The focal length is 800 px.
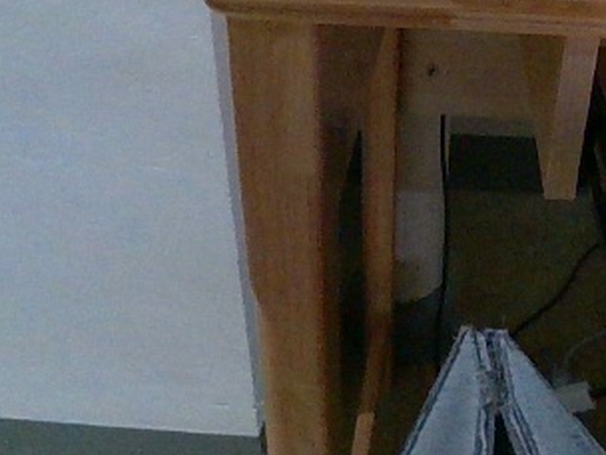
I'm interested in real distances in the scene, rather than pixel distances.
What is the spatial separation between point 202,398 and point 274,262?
1.805 feet

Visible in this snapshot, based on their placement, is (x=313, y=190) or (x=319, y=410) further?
(x=319, y=410)

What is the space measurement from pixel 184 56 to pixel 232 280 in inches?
9.12

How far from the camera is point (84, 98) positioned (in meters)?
0.697

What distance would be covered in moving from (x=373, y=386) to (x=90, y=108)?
19.38 inches

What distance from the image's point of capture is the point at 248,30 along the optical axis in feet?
1.021

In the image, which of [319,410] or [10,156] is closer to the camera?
[319,410]

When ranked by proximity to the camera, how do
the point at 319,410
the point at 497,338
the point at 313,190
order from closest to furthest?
the point at 497,338
the point at 313,190
the point at 319,410

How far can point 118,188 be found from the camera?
0.745 meters

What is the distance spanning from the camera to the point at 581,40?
0.297 metres

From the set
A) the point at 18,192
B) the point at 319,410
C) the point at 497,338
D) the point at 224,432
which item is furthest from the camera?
the point at 224,432

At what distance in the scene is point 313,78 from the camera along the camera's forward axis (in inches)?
12.62

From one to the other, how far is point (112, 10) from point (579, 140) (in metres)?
0.436

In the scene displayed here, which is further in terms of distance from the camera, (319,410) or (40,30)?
(40,30)

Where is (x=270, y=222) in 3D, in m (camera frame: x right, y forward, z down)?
(-0.014, 0.368, -0.003)

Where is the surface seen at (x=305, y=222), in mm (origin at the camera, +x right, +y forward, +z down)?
(2, 365, -2)

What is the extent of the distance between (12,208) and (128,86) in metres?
0.186

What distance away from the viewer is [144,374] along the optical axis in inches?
34.92

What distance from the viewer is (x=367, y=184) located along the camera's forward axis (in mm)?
877

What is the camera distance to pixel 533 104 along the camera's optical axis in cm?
35.6

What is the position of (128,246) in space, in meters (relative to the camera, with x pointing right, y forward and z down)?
(-0.163, 0.785, 0.017)

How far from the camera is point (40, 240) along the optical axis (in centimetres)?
79.8

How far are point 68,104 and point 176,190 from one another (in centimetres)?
11.6
